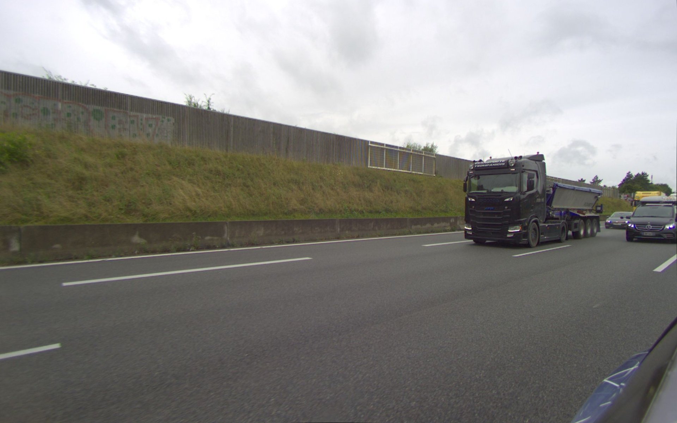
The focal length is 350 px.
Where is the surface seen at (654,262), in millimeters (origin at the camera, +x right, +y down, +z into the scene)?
(9156, 1507, 9982)

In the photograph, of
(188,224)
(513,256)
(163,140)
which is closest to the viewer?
(513,256)

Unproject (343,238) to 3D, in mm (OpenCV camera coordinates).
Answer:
(492, 1483, 17613)

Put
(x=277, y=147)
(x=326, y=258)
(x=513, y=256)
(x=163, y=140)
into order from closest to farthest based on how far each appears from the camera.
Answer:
1. (x=326, y=258)
2. (x=513, y=256)
3. (x=163, y=140)
4. (x=277, y=147)

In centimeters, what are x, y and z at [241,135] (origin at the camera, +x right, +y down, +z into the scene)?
(-623, -468, 2362)

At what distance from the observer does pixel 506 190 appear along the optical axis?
46.7ft

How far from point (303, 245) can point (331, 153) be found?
1594 centimetres

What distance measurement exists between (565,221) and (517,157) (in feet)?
15.9

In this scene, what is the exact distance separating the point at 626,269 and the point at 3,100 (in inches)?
962

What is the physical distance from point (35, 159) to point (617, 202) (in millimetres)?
100000

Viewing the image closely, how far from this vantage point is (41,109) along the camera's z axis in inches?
666

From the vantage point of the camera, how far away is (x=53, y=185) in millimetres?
13393

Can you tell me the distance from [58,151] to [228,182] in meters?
7.24

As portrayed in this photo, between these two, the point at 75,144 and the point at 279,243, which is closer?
the point at 279,243

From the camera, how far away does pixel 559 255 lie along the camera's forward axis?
11.4m

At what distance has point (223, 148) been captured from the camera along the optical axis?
74.7ft

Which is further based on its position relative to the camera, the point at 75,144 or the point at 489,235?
the point at 75,144

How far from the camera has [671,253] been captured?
1212 centimetres

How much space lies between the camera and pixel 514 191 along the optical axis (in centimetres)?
1395

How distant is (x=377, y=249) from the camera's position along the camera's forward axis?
12817mm

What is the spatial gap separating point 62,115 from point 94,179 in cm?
558

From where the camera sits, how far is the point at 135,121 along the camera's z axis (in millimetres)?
19525

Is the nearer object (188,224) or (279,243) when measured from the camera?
(188,224)
